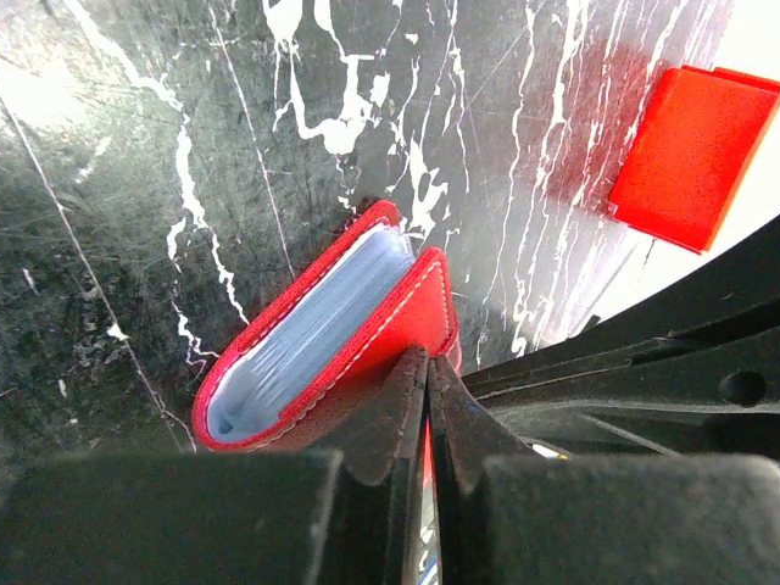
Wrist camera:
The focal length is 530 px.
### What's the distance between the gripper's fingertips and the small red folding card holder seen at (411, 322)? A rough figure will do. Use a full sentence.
The small red folding card holder seen at (411, 322) lies roughly 2 centimetres from the fingertips.

